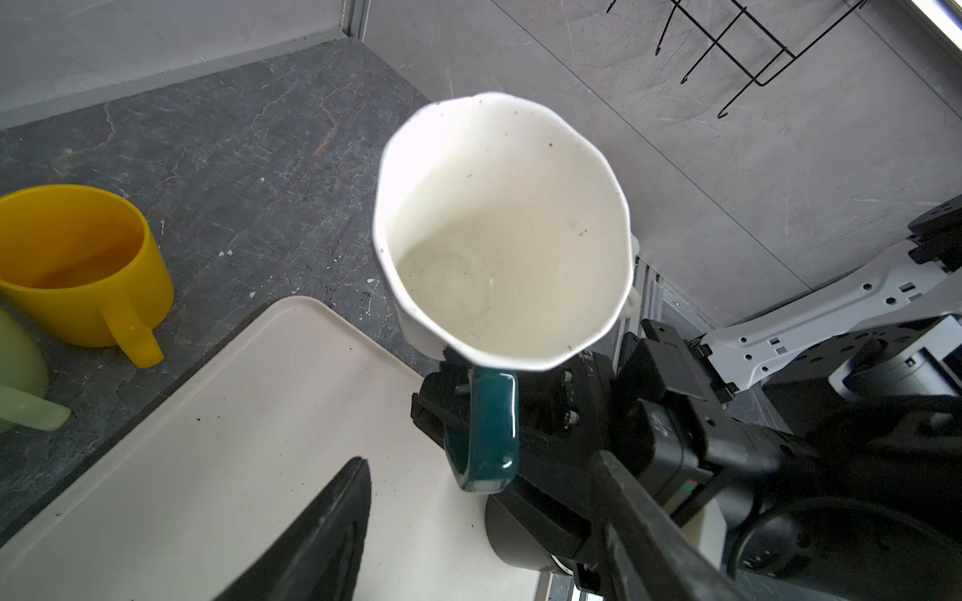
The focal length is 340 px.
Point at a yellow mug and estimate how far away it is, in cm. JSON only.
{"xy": [115, 284], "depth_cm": 22.8}
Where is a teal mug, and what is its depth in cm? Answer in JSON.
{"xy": [505, 203], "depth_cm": 14.6}
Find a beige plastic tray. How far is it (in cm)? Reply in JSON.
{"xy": [165, 520], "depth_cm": 24.7}
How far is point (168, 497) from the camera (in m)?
0.254
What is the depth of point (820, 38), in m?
0.450
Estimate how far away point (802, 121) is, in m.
0.506
